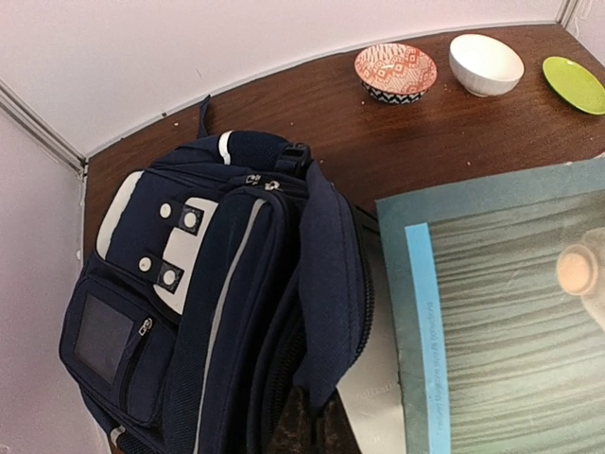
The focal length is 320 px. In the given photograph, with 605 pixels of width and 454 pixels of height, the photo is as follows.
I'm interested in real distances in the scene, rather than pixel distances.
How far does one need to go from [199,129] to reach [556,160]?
0.557 meters

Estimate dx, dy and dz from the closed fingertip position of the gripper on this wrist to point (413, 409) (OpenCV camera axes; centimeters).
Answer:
(5.3, 3.7, 5.0)

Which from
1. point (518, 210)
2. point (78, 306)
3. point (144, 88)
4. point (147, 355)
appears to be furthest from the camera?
point (144, 88)

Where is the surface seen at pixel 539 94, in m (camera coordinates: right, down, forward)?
(0.397, -0.246, 0.416)

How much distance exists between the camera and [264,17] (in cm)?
42.4

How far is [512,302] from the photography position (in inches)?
5.26

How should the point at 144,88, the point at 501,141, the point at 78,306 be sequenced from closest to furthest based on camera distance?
the point at 78,306 < the point at 501,141 < the point at 144,88

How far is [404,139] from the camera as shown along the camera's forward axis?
0.412 m

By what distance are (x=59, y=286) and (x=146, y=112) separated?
34.2 centimetres

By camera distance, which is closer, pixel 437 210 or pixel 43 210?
pixel 437 210

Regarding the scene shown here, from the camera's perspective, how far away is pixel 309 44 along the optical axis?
495 millimetres

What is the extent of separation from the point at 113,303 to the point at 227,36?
0.426 m

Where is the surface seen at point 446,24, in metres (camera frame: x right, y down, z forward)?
(0.277, -0.430, 0.508)

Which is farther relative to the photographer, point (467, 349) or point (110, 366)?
point (110, 366)

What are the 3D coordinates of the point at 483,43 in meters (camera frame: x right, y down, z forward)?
(0.280, -0.312, 0.398)

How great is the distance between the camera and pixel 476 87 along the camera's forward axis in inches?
15.39

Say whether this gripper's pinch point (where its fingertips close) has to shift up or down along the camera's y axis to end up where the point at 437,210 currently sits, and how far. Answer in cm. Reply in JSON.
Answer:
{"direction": "up", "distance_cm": 6.5}

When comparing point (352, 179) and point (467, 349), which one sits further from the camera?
point (352, 179)

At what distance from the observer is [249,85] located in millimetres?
500

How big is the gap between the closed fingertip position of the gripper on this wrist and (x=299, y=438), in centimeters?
2.8

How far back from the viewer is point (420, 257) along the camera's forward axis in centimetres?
14.8

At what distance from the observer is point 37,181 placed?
15.89 inches

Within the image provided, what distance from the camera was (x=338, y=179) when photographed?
404mm

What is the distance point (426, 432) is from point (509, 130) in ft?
1.438

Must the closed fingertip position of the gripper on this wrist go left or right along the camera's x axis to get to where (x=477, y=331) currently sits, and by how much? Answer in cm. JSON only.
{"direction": "right", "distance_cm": 8.3}

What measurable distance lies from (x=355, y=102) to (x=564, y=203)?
381 mm

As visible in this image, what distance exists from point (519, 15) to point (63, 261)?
1.055 m
